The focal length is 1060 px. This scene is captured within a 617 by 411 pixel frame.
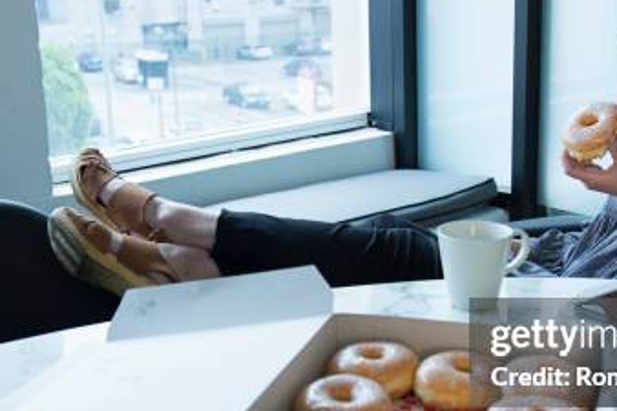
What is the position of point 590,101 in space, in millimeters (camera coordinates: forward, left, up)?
(3241, -872, 322)

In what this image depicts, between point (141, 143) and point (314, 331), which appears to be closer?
point (314, 331)

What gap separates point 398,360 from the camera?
1177 mm

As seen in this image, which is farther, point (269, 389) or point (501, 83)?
point (501, 83)

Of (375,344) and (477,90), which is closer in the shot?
(375,344)

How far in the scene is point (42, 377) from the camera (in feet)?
3.82

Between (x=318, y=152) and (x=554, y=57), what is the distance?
0.85 m

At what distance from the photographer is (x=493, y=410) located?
1067 mm

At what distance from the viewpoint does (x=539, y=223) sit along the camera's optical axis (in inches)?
89.9

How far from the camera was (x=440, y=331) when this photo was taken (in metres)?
1.25

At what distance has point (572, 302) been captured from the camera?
4.80ft

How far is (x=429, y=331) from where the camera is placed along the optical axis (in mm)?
1254

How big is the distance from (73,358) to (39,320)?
78 cm

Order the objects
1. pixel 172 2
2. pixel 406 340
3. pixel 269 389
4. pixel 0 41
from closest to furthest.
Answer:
pixel 269 389 < pixel 406 340 < pixel 0 41 < pixel 172 2

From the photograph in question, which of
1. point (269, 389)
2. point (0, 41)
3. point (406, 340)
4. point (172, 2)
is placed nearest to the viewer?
point (269, 389)

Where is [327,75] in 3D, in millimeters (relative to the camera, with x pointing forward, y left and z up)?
(3818, -70, 465)

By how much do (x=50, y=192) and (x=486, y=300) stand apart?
5.77 feet

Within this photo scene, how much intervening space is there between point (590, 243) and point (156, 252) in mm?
881

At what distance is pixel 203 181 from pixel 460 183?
2.77 ft

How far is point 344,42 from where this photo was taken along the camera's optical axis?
12.6ft

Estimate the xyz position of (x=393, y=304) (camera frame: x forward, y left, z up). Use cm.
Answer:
(147, -12, -14)

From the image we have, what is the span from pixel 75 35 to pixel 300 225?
1.28 meters

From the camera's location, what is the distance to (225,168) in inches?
132
